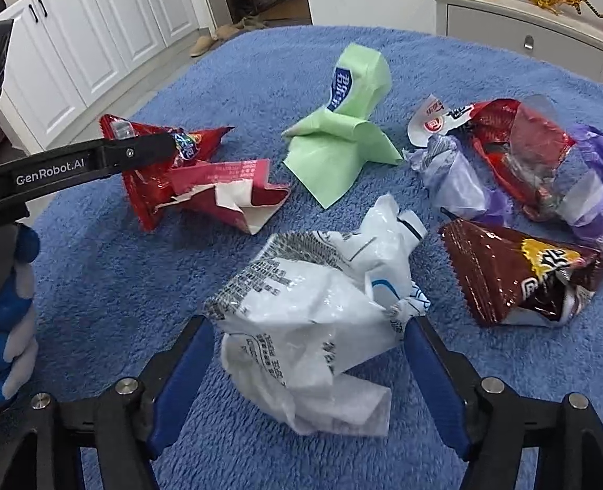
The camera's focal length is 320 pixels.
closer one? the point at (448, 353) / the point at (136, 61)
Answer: It looks like the point at (448, 353) is nearer.
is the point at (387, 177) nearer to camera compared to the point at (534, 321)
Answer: nope
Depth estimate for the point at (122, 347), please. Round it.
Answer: 16 centimetres.
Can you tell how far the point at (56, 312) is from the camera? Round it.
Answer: Close to 18 centimetres.
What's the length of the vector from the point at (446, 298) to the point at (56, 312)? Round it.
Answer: I get 25 centimetres.
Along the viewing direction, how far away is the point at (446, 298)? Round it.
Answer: About 14 centimetres from the camera.
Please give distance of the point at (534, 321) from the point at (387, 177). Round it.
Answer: The distance is about 12 centimetres.
